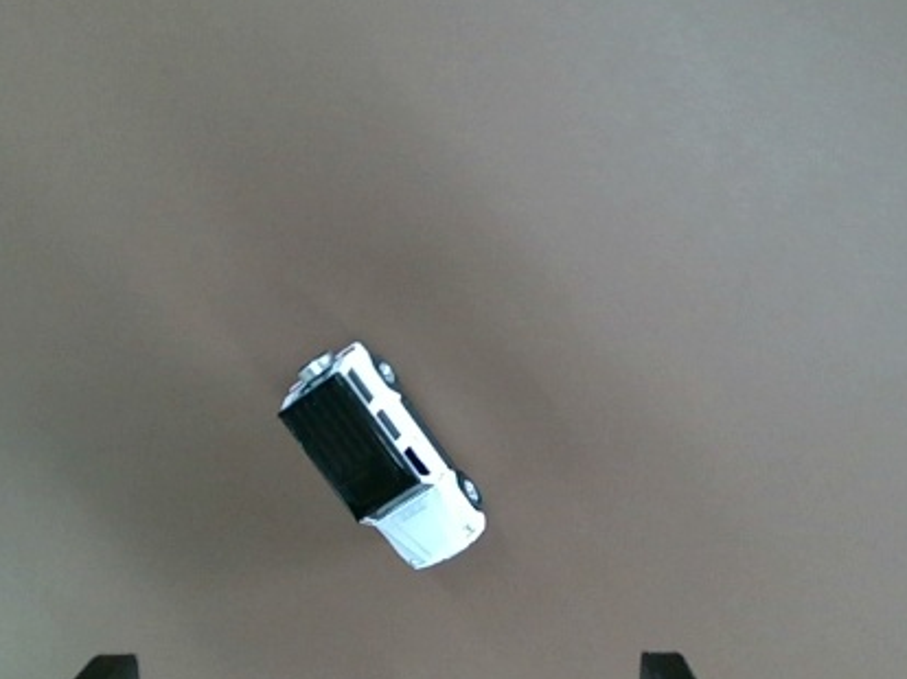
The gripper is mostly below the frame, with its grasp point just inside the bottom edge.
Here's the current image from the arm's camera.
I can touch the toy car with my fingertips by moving 3.9 cm to the left, 0.8 cm up and 26.6 cm forward.
